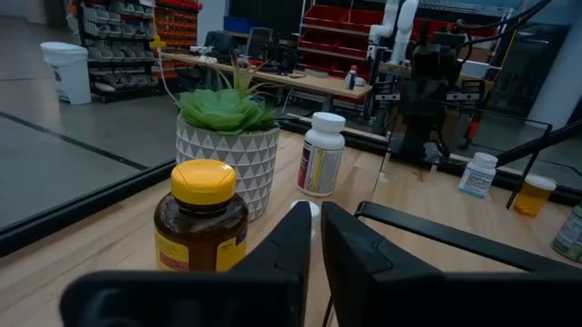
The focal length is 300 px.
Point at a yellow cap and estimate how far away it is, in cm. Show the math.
Location: (203, 176)
Endpoints: (171, 182), (235, 182)
Size in pixels = 235 - 171 = 64 px
Physical size ≈ 4.4 cm
Distance = focal length · physical size / size in pixels = 300 · 4.4 / 64 = 20.6 cm
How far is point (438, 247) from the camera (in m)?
0.333
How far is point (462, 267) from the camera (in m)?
0.304
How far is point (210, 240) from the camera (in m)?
0.205
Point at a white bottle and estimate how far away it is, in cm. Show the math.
Location: (324, 143)
Endpoints: (303, 151), (340, 157)
Size in pixels = √((340 - 303)² + (157 - 151)²) = 37 px
Physical size ≈ 6.1 cm
Distance = focal length · physical size / size in pixels = 300 · 6.1 / 37 = 49.5 cm
